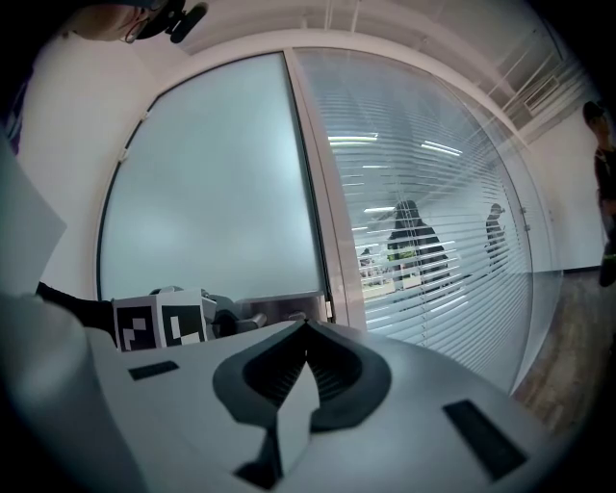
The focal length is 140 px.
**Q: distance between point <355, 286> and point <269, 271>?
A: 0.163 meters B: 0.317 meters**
A

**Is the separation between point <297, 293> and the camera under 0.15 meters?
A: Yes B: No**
B

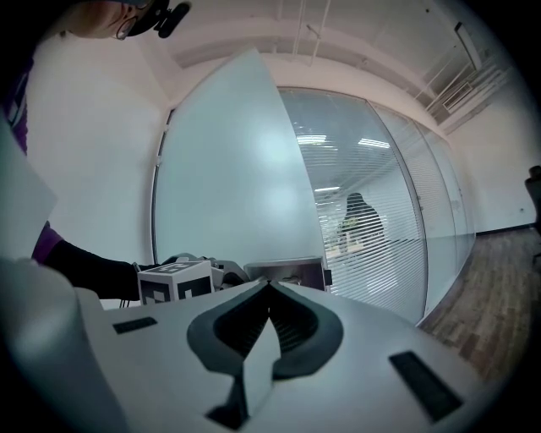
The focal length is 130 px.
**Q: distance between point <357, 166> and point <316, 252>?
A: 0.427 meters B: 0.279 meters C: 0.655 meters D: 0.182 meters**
C

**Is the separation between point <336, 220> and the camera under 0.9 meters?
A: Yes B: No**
A

